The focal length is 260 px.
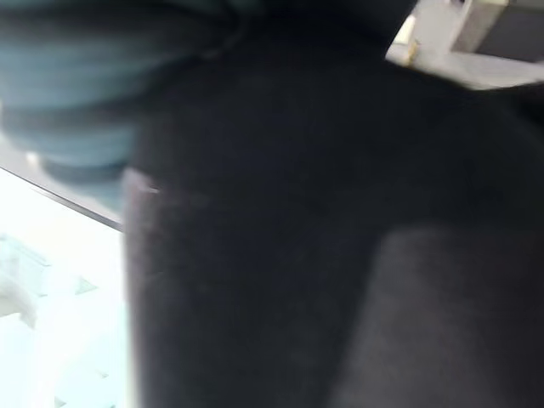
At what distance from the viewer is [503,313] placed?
0.237 feet

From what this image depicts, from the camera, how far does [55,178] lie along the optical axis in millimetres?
77

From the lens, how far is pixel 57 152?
7.2 centimetres

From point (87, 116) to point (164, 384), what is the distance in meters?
0.076

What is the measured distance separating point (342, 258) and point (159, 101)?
0.072 meters

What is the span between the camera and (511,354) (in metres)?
0.070

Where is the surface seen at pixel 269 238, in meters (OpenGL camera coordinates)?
(0.001, -0.007, -0.071)

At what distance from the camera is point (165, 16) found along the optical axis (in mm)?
66

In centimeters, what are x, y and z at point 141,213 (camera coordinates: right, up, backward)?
(-3.3, 0.0, -6.8)

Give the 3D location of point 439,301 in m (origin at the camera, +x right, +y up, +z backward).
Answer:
(0.050, -0.025, -0.073)

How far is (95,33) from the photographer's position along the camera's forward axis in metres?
0.061

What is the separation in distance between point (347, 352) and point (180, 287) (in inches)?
2.01

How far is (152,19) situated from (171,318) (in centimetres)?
7.6

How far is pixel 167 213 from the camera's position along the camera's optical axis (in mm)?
67

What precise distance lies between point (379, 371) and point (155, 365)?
0.060 meters

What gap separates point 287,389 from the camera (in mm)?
71

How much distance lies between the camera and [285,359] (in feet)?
0.238

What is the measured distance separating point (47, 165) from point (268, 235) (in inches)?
2.68
